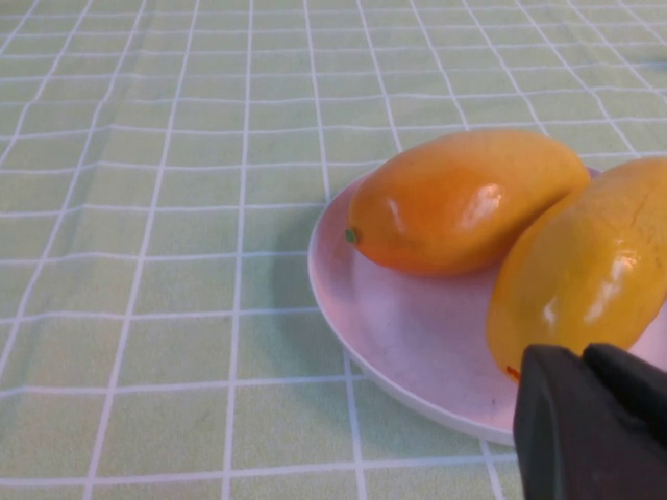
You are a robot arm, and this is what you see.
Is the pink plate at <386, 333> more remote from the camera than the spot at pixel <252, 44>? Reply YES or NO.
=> NO.
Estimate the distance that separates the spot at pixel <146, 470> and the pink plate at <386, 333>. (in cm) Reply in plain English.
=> Between the spot at pixel <146, 470> and the pink plate at <386, 333>, the distance is 11.2 centimetres.
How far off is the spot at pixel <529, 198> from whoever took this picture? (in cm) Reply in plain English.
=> The estimated depth of the spot at pixel <529, 198> from the camera is 27.9 centimetres.
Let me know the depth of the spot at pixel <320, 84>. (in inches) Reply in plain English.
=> In this image, the depth of the spot at pixel <320, 84> is roughly 18.2 inches.
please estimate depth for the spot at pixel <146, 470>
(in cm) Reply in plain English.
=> From the lens, the spot at pixel <146, 470> is about 23.5 centimetres away.
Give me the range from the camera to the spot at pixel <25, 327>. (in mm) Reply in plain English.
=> In this image, the depth of the spot at pixel <25, 327> is roughly 287 millimetres.
